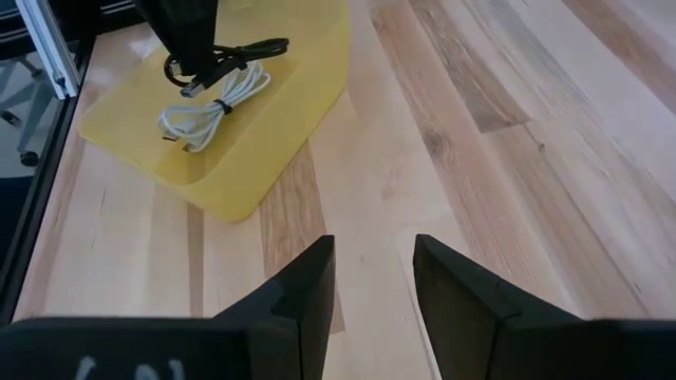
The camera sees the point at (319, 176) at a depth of 257 mm.
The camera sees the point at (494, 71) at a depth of 284 mm.
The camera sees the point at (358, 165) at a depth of 256 mm.
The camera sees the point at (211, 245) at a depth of 241 mm.
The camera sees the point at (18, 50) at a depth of 410 mm.
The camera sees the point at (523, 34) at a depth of 301 mm.
